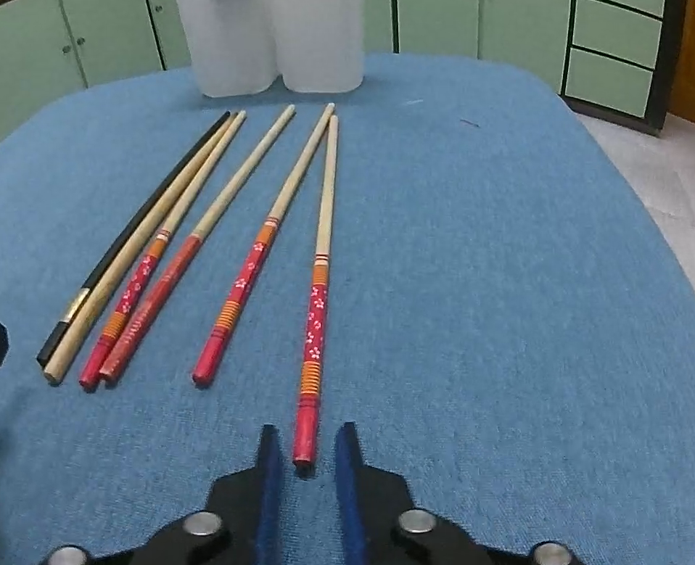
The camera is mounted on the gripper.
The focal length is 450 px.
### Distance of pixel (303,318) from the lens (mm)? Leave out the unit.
161

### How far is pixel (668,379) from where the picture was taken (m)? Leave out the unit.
0.132

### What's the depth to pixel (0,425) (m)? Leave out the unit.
0.125

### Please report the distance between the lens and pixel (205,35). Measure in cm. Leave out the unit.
30.7

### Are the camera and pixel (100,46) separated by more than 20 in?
yes

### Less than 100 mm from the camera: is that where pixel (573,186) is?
no

